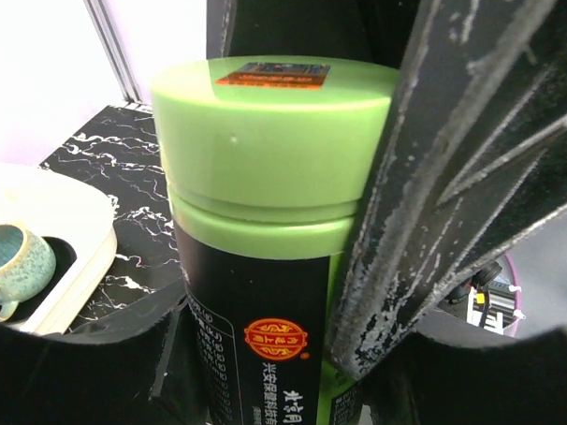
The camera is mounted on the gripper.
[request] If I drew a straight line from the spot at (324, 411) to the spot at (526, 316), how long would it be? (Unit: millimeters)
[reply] It comes to 531mm.
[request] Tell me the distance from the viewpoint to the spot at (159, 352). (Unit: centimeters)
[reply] It's 7.4cm away.
